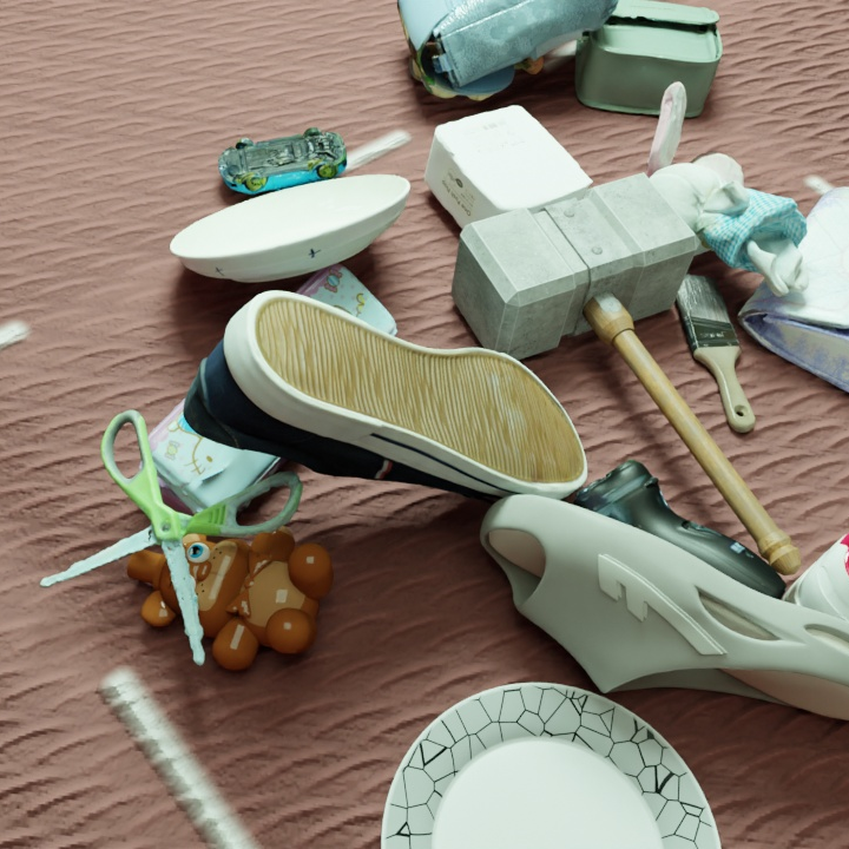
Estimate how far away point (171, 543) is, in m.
0.638
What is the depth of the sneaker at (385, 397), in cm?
68.5
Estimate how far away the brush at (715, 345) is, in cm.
82.2
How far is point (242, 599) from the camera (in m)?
0.627
